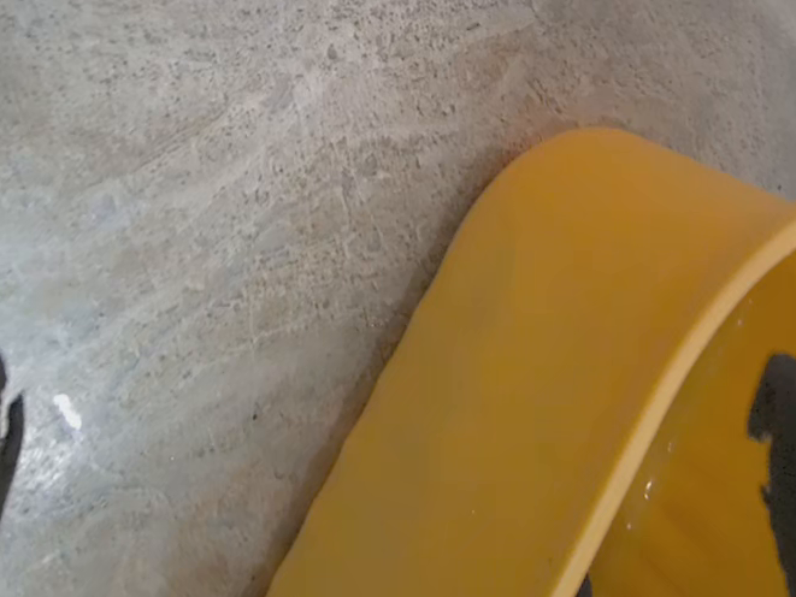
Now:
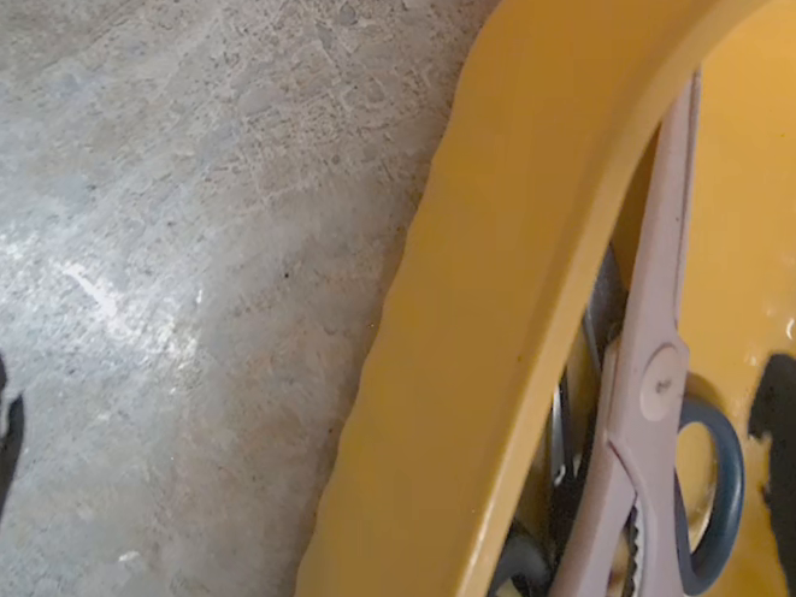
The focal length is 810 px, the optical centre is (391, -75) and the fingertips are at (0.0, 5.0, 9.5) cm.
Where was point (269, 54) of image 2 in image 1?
[294, 196]
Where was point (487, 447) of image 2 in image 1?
out of view
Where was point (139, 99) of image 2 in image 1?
[168, 228]
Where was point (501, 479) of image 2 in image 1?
out of view
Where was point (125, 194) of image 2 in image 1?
[129, 324]
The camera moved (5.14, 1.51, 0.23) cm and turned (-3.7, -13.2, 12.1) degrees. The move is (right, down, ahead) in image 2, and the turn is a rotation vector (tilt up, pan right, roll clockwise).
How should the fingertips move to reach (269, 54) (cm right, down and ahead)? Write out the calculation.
In image 1: (294, 196)
Lens distortion: small
With the camera's turn undone = (294, 196) rotated by (3.7, 13.2, -12.1) degrees = (533, 135)
Parallax in x = 533 − 269 = 264 px
Pixels from centre = 533 − 391 = 142 px
Depth = (focal length × move right − pixels from centre × move ahead) ÷ parallax = (810 × 5.14 − 142 × 0.23) ÷ 264 = (4163.4 − 32.66) ÷ 264 = 4130.74 ÷ 264 = 15.6 cm
Right of the camera ≈ -2.4 cm
Down from the camera ≈ 2.3 cm
From the fingertips = (right, down, depth) − fingertips = (-2.4, 2.3, 15.6) − (0.0, 5.0, 9.5) = (-2.4, -2.7, 6.1) cm
Between the fingers? no
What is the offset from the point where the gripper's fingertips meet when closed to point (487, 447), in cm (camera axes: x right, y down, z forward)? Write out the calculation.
In image 1: out of view, so can't triangulate
Estimated depth ≈ 12.7 cm
Right of the camera ≈ 1.5 cm
Down from the camera ≈ 7.6 cm
From the fingertips = (right, down, depth) − fingertips = (1.5, 7.6, 12.7) − (0.0, 5.0, 9.5) = (1.5, 2.6, 3.2) cm
Between the fingers? no
